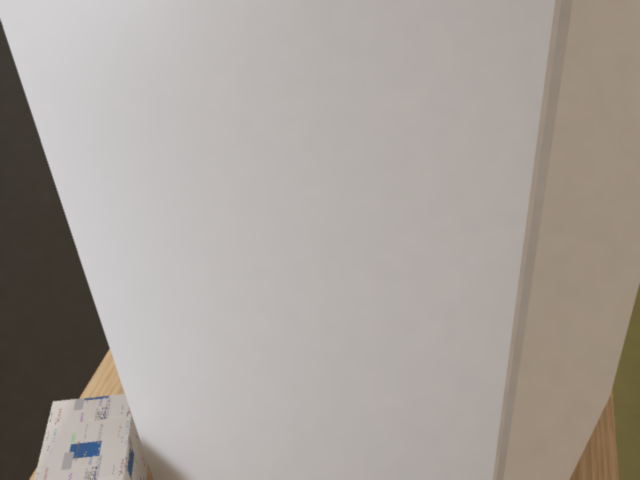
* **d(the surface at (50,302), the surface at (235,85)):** 41 inches
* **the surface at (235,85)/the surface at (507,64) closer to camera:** The surface at (507,64)
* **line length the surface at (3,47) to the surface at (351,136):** 37 inches
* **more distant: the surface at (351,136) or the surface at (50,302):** The surface at (50,302)
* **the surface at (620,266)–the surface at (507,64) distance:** 12 inches
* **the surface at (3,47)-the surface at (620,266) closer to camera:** The surface at (620,266)
